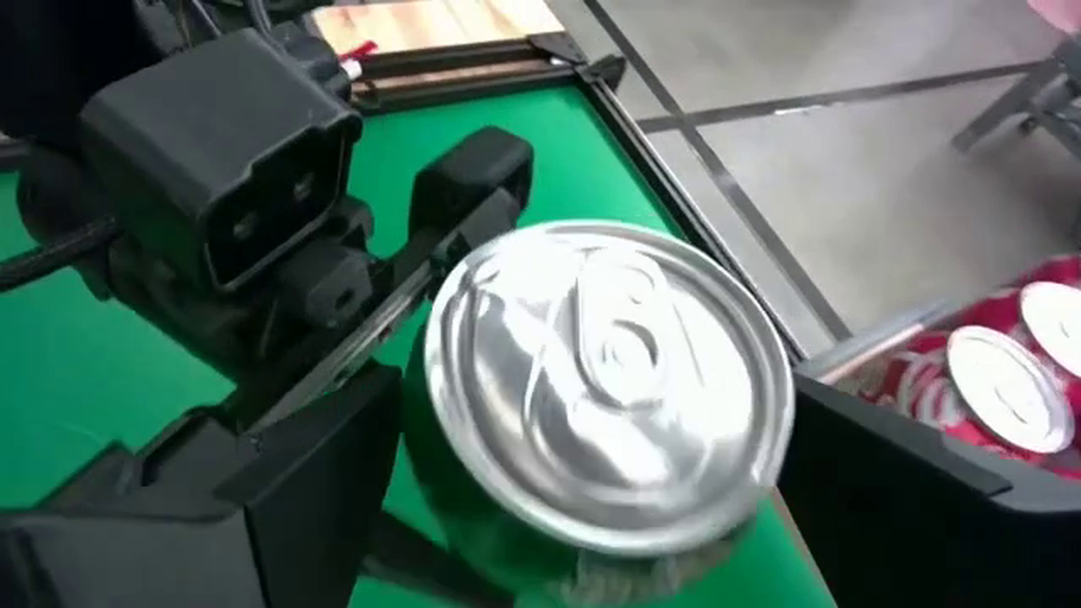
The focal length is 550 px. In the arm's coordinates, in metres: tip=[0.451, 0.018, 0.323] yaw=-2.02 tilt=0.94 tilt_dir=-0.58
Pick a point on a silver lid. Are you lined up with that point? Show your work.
Silver lid: at (610, 406)
Going straight down, the gripper lands at: (591, 393)
Offset right in the picture ≈ -0.008 m (measured in the arm's xy plane; from this camera angle, the point appears right of the landing spot)
Offset up in the picture ≈ -0.018 m
Picture right, in the arm's axes = (cos(yaw), sin(yaw)) = (cos(-2.02), sin(-2.02)) = (-0.434, -0.901)
Picture up, in the arm's axes = (-sin(yaw), cos(yaw)) = (0.901, -0.434)
Move = offset right * picture right + offset up * picture up = -0.008 * (-0.434, -0.901) + (-0.018) * (0.901, -0.434) = (-0.013, 0.015) m
Target = tip + move = (0.451, 0.018) + (-0.013, 0.015) = (0.438, 0.033) m
Distance to move = sqrt((-0.013)^2 + 0.015^2) = 0.01985 m
Lined up (within 0.02 m)? 0.01985 < 0.02, so yes
